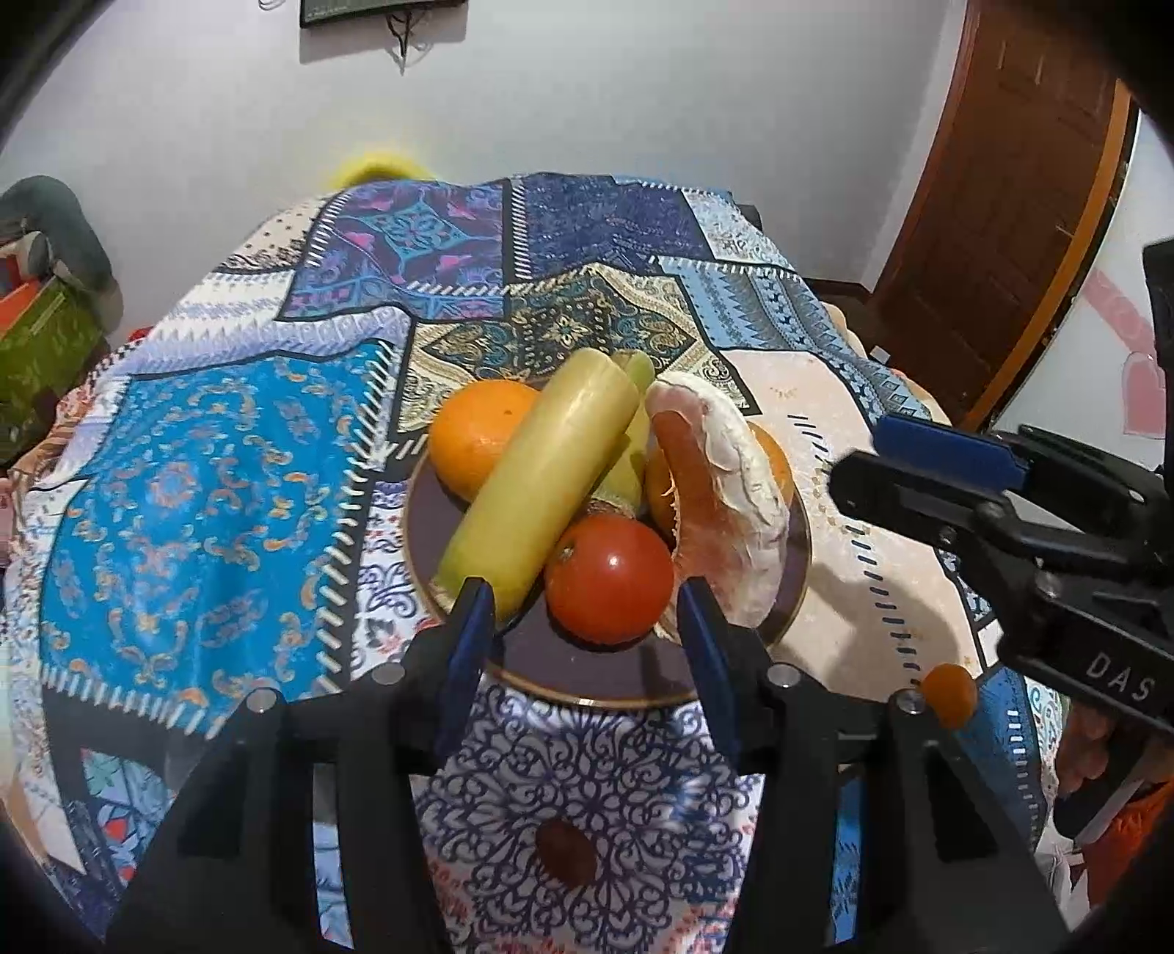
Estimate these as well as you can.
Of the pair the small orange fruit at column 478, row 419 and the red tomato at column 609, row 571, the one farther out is the small orange fruit.
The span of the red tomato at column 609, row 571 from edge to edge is 1.8 inches.
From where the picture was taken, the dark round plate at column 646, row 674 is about 6.3 inches away.
